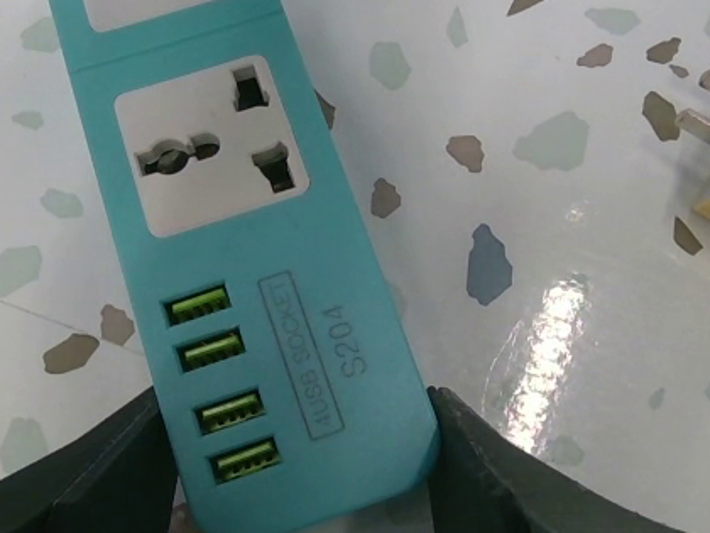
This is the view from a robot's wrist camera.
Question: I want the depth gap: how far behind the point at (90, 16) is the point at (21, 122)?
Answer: Around 2.8cm, I think.

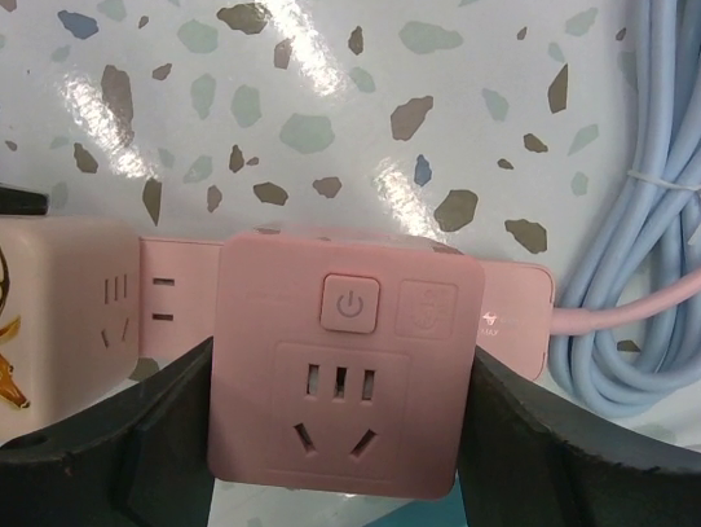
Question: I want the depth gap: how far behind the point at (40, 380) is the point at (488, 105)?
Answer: Around 8.0cm, I think.

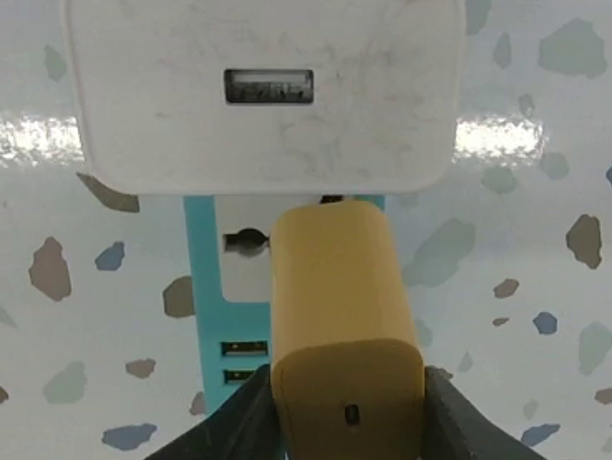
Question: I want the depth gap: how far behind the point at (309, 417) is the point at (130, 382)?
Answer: Around 9.9cm, I think.

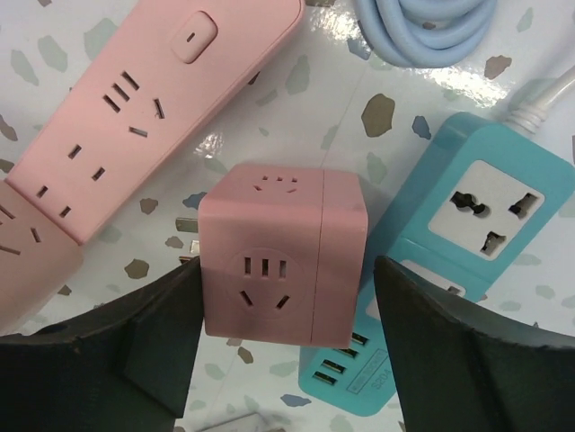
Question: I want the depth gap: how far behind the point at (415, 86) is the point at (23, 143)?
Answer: Around 2.7cm, I think.

